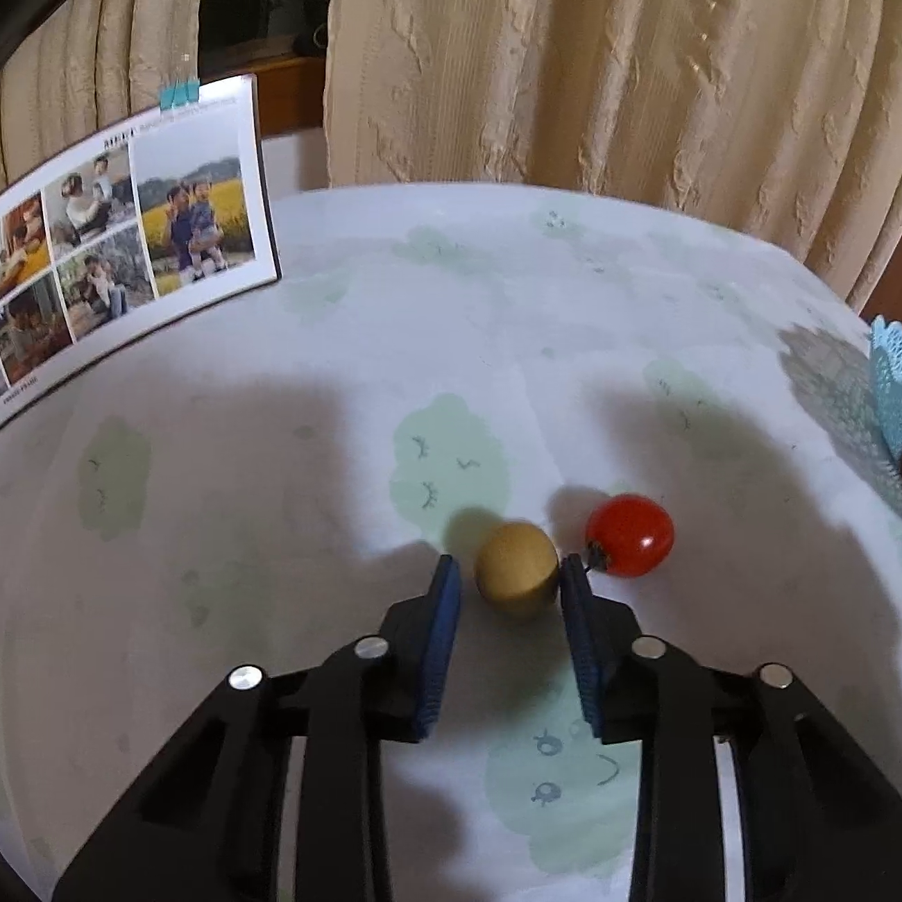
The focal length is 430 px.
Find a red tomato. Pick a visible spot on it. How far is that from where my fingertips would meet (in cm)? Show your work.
Where the fingertips would meet: at (509, 569), depth: about 13.1 cm
Red tomato: at (631, 533), depth: about 12.5 cm
Forward = object depth - fingertip depth = 12.5 - 13.1 = -0.6 cm
Right of the fingertips: about 3.7 cm
Down from the fingertips: about -1.2 cm
Distance = sqrt(forward^2 + right^2 + down^2) = sqrt((-0.6)^2 + 3.7^2 + (-1.2)^2) = 3.9 cm
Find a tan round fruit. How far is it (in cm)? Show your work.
Position in the image: (515, 562)
Edges: (516, 521), (516, 616)
Apparent size = 616 - 521 = 95 px
Real size: about 2.7 cm
Depth = focal length * real size / apparent size = 430 * 2.7 / 95 = 12.2 cm
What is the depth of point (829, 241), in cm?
64.9
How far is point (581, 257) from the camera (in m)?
0.288
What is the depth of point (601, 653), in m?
0.079
